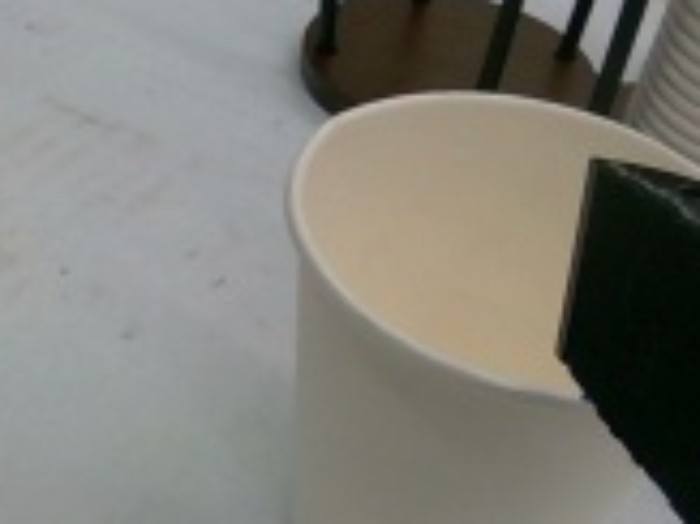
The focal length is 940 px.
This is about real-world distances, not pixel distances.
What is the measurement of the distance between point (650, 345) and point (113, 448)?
0.154 m

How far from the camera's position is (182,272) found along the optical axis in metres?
0.265

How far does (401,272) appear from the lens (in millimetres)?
189

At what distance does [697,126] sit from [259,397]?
0.150 meters

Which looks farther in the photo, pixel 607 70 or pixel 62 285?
pixel 607 70

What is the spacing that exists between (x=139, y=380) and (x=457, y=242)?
92 millimetres

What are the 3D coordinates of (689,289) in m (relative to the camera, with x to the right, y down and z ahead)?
(0.027, 0.002, 0.084)

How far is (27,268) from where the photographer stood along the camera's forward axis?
0.256 m

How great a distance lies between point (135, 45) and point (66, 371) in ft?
0.578

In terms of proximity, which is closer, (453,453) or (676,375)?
(676,375)

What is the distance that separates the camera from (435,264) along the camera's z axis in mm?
190

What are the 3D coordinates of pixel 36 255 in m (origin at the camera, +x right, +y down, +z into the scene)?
(-0.091, -0.002, 0.261)

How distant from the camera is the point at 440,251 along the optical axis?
0.621 feet

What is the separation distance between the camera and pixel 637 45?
407mm

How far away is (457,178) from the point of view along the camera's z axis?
7.21 inches

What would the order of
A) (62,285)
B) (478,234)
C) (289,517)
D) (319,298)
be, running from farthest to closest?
1. (62,285)
2. (289,517)
3. (478,234)
4. (319,298)

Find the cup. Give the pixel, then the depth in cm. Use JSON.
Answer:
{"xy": [444, 380], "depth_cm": 13.2}

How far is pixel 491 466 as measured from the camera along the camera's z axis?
144mm
